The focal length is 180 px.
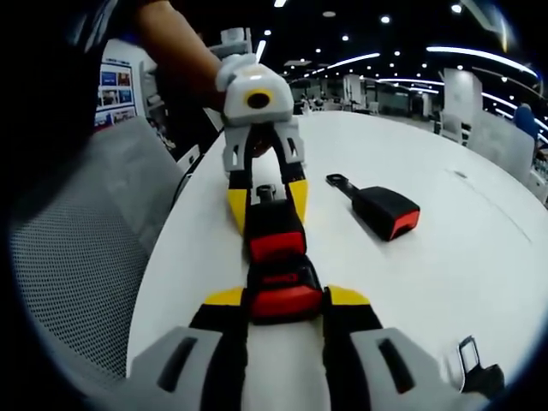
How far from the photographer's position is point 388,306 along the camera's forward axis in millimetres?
101

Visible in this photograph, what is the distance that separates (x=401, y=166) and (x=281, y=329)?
0.358m

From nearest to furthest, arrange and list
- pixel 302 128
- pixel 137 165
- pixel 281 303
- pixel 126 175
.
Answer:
pixel 281 303 → pixel 126 175 → pixel 137 165 → pixel 302 128

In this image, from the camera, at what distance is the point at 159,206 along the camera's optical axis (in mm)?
259

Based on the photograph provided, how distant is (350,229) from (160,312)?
200mm

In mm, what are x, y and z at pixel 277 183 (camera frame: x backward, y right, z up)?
(-281, -3, 42)

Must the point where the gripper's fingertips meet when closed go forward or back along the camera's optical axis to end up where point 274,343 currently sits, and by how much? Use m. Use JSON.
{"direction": "back", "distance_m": 0.031}

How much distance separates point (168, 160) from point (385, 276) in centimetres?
40.6

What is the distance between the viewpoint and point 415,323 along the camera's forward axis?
0.082 metres

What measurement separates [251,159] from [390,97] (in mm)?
6368

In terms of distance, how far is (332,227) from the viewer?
7.20 inches

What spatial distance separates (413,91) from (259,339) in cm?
658.1

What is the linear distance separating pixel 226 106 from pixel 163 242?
0.177m

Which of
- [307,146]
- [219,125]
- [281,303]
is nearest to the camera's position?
[281,303]

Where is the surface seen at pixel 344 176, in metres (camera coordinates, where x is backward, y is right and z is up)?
(-0.267, 0.101, 0.052)

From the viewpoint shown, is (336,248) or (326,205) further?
(326,205)

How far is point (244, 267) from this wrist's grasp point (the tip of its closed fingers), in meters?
0.046

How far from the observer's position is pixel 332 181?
0.855 feet

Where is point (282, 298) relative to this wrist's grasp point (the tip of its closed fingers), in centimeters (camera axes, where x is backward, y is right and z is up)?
(2.5, -0.3, 0.8)

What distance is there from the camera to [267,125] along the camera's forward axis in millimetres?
203

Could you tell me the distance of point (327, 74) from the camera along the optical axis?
4791mm

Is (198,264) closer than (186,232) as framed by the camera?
Yes

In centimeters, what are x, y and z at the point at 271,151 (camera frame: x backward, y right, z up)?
(-44.0, -2.3, 14.7)

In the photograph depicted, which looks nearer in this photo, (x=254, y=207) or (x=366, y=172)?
(x=254, y=207)

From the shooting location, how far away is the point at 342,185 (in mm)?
247

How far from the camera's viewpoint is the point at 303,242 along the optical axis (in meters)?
0.141

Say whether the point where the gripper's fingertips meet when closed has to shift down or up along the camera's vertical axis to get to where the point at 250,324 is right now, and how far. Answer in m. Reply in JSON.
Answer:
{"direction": "down", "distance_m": 0.019}
